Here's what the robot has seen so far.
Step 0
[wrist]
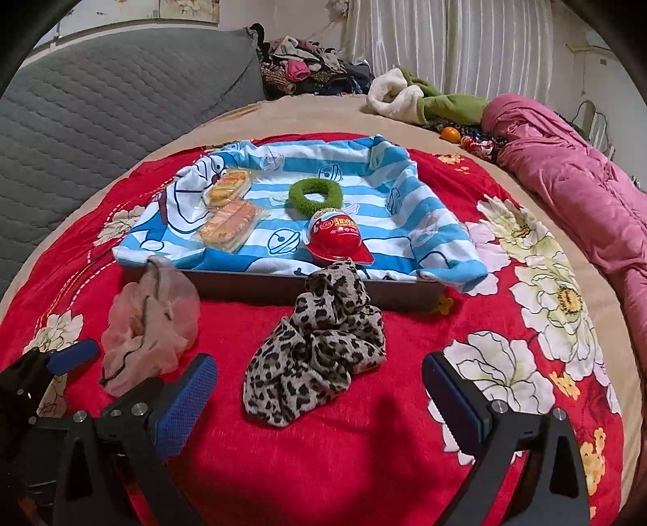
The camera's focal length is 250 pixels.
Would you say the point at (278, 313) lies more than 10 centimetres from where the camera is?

yes

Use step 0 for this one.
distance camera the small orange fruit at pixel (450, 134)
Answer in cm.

60.5 centimetres

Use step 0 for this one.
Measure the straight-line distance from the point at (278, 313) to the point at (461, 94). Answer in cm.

89.2 centimetres

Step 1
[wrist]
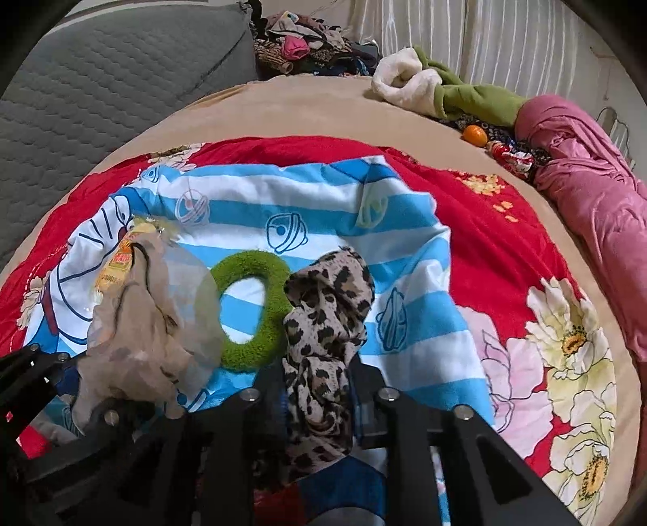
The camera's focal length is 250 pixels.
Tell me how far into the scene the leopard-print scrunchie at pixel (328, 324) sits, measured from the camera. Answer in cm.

9.4 centimetres

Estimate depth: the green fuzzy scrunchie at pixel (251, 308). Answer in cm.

16.1 centimetres

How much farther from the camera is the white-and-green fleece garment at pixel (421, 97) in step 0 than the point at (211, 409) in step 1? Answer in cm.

57.8 centimetres

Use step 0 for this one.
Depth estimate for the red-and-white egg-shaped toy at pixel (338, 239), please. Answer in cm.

19.2 centimetres

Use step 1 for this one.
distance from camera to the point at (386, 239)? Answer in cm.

16.1 centimetres

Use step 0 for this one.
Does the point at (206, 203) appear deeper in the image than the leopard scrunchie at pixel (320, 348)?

yes

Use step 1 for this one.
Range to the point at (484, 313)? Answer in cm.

16.3 centimetres

